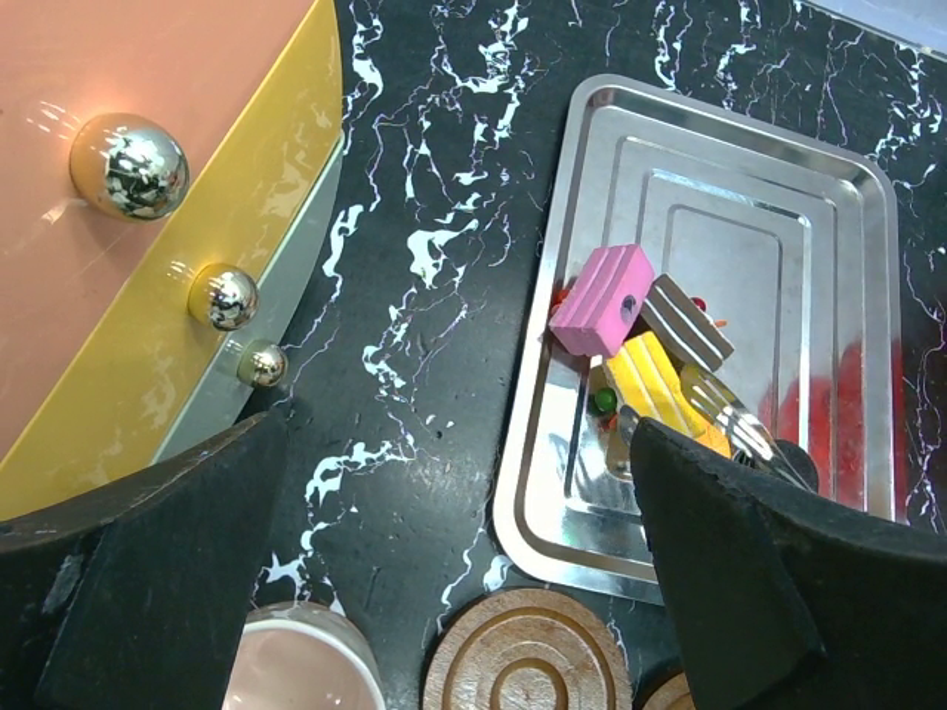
If the gripper must move toward the pink sweet, should it shift left or right in this view?
=> Right
If the gripper was sweeping rightward in the camera view to line up with the pink sweet and stopped now, which describes its error, stopped short or overshot?
=> Stopped short
If one sentence says the silver tray located at (767, 221) is not left of centre and another says the silver tray located at (767, 221) is not right of centre, which sentence is correct, the second or the first?
=> The first
If this photo were printed as a transparency, would the silver tray located at (767, 221) appear on the right or left when viewed face-up?
=> Right
